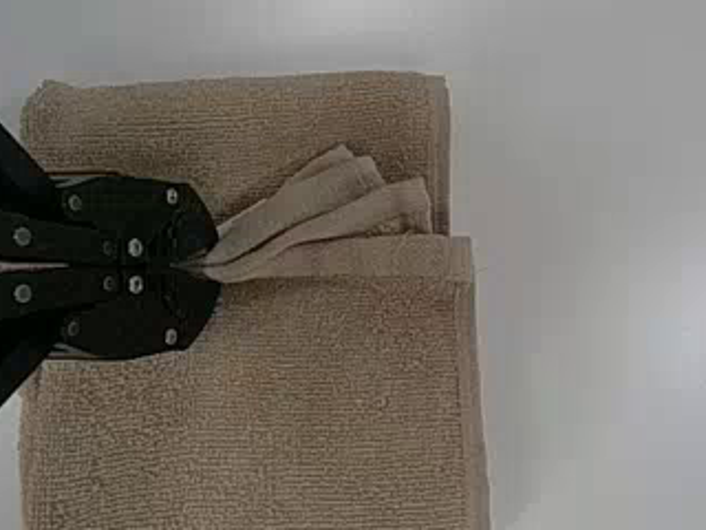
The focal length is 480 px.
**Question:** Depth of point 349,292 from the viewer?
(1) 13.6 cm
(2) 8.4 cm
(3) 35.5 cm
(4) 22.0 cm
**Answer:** (4)

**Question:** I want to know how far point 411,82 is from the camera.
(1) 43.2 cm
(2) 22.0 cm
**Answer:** (2)

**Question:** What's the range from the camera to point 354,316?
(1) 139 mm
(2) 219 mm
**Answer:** (2)

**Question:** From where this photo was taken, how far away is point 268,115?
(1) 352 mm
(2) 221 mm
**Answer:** (2)

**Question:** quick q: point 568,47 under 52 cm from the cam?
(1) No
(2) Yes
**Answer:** (2)

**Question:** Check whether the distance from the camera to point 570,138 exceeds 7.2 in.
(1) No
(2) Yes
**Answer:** (2)

